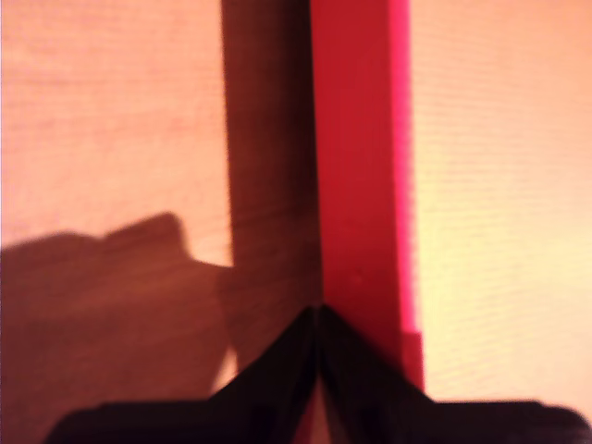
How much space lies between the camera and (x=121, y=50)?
5.40 inches

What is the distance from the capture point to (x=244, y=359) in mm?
171

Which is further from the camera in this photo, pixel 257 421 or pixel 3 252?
pixel 3 252

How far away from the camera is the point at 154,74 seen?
146 mm

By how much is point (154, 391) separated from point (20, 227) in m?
0.07

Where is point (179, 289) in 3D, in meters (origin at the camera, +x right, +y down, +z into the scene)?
(-0.045, 0.021, 0.151)

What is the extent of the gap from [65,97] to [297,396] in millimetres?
107

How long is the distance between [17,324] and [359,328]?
0.09 metres

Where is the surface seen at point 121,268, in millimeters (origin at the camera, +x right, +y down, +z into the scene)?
(-60, 12, 136)

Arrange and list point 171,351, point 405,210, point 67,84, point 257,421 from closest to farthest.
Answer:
point 257,421 → point 405,210 → point 67,84 → point 171,351

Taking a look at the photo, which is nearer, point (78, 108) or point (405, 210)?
point (405, 210)

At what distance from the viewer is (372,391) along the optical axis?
8.2 cm

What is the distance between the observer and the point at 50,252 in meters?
0.12

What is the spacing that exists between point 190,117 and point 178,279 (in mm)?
60

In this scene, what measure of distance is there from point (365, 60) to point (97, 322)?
0.360 feet

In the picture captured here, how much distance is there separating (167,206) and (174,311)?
3.7 cm

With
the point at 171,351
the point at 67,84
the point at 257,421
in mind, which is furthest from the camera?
the point at 171,351

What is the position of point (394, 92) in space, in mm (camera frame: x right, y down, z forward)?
(21, -33, 99)

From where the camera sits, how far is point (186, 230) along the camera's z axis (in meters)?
0.15

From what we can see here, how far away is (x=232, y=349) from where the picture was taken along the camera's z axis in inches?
6.52

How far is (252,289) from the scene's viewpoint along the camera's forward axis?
173 mm

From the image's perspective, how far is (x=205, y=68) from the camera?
6.34 inches

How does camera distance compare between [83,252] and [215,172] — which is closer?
[83,252]
